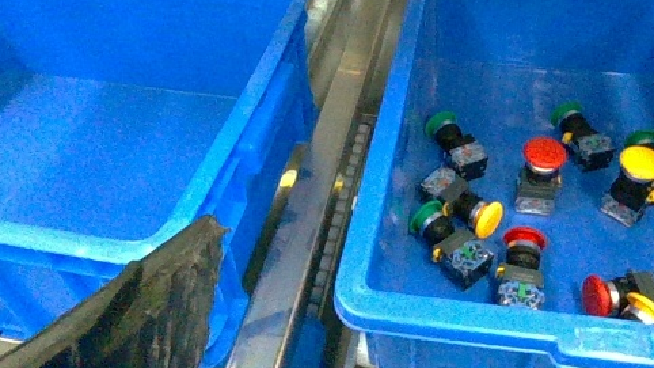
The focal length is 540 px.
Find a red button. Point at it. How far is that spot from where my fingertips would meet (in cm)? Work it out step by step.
Where the fingertips would meet: pixel (438, 233), depth ≈ 10.2 cm
Red button: pixel (546, 154), depth ≈ 53.6 cm
Ahead = object depth − fingertip depth = 53.6 − 10.2 = 43.4 cm
Right of the fingertips ≈ 14.5 cm
Down from the fingertips ≈ 1.3 cm
Total distance = √(ahead² + right² + down²) = √(43.4² + 14.5² + 1.3²) = 45.8 cm
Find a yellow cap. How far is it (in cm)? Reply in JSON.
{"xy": [642, 163], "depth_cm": 52.1}
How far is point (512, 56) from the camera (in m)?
0.743
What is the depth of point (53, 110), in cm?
64.2
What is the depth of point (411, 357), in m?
0.318
